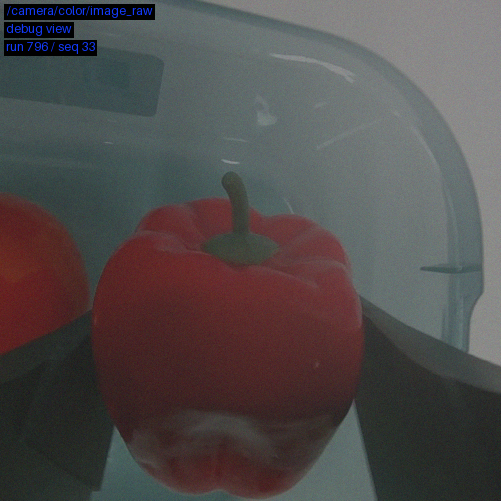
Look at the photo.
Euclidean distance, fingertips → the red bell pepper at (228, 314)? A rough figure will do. 66 millimeters
